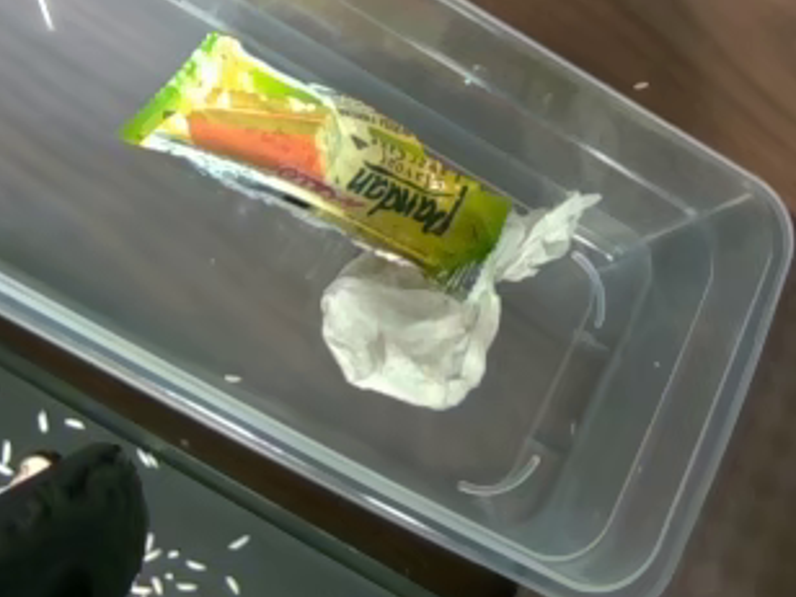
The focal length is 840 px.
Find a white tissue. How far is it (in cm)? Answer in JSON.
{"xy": [412, 337], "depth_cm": 28.5}
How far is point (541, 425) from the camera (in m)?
0.318
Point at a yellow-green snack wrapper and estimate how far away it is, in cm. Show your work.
Position in the image: (285, 138)
Endpoints: (167, 83), (497, 237)
Size in pixels = √((497 - 167)² + (237 - 83)²) = 364 px
Physical size ≈ 13.4 cm
Distance = focal length × physical size / size in pixels = 840 × 13.4 / 364 = 30.9 cm
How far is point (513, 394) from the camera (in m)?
0.319
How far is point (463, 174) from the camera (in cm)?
29.9
